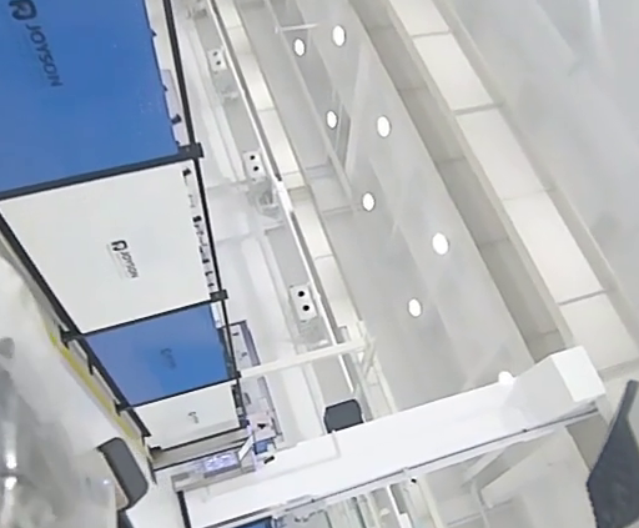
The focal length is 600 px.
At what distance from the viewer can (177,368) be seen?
4603 millimetres

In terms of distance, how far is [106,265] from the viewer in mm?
3467

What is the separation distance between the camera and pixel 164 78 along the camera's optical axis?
2.69 m

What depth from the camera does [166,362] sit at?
14.740ft

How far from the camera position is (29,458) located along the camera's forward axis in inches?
3.58

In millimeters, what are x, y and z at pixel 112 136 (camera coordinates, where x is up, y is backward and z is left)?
(582, -2847, 945)

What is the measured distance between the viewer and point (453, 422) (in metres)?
4.96

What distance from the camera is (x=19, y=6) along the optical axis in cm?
227.7

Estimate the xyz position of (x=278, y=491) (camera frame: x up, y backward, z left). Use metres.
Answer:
(-1.982, -5.030, 0.351)

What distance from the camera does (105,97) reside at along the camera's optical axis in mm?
2677

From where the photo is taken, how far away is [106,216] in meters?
3.20
